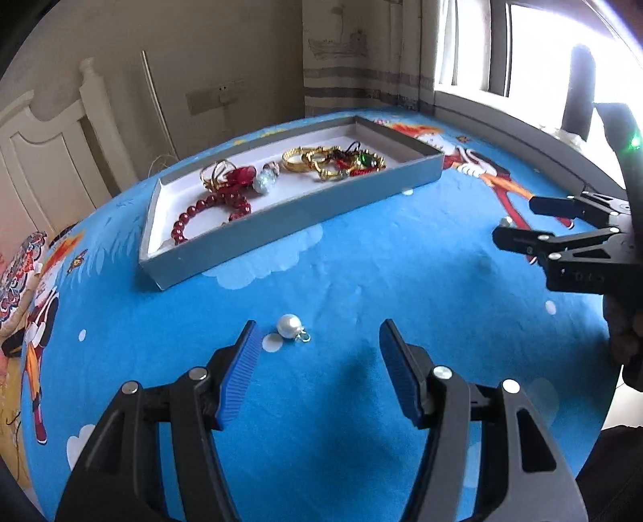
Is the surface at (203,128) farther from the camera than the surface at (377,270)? yes
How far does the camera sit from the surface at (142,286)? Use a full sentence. The z-distance from the camera to the surface at (142,286) is 17.4 cm.
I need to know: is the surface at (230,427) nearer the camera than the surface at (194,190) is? yes
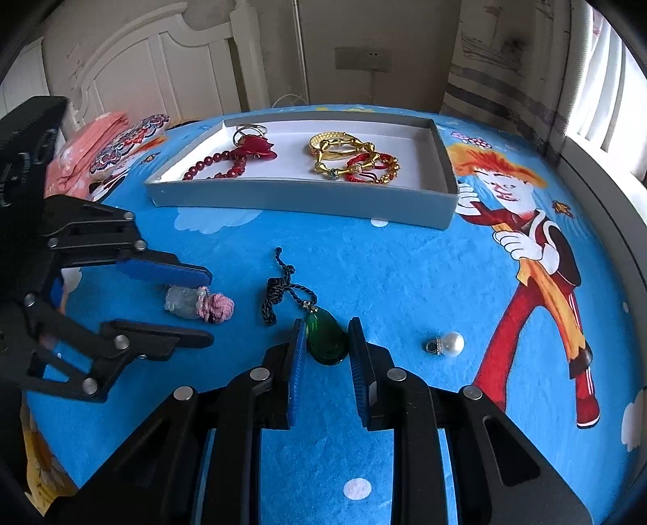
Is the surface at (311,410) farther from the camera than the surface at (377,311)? no
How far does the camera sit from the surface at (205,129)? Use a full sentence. The z-distance from the camera to the surface at (205,129) is 35.2 cm.
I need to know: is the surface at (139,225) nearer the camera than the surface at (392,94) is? yes
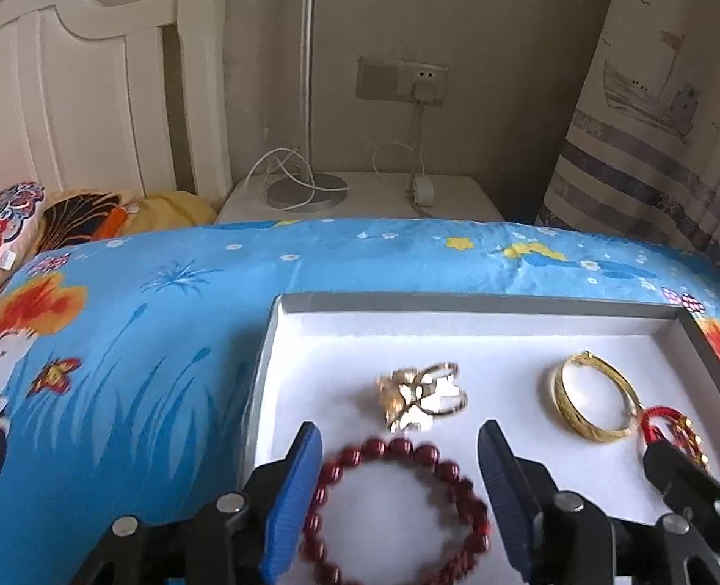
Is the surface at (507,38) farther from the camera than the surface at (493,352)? yes
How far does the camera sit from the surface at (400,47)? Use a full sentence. The z-distance from the camera to the surface at (400,47) is 61.9 cm.
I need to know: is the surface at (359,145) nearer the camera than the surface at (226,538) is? no
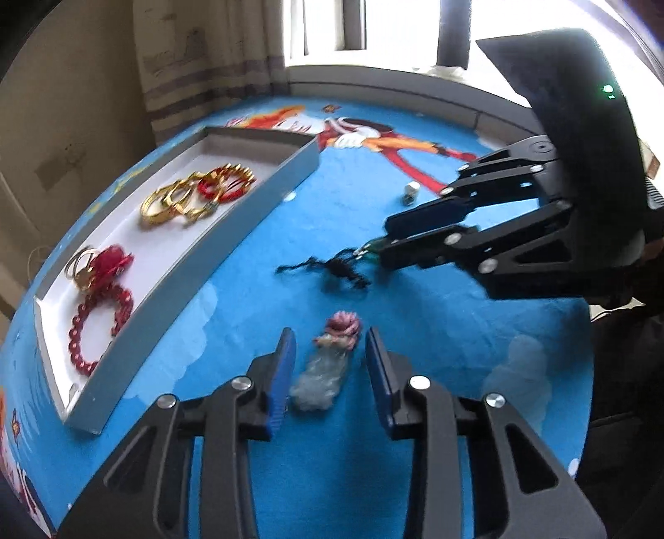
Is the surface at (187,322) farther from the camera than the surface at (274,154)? no
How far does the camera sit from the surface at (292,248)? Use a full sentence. The z-distance from the camera to the surface at (292,248) is 17.1 cm.
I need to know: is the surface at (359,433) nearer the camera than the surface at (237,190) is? yes
